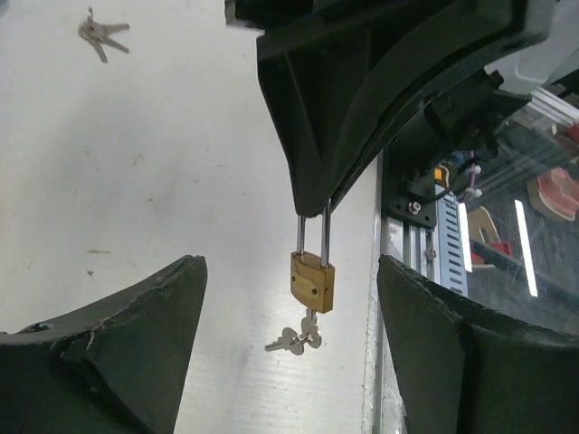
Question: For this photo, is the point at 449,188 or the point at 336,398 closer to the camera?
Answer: Looking at the point at 449,188 and the point at 336,398, the camera sits closer to the point at 336,398.

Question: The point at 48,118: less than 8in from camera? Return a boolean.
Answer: false

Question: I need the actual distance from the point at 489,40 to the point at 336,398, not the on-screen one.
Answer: Straight-line distance, the point at 489,40 to the point at 336,398: 10.5in.

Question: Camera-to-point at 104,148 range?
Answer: The point at 104,148 is at a depth of 11.5in.

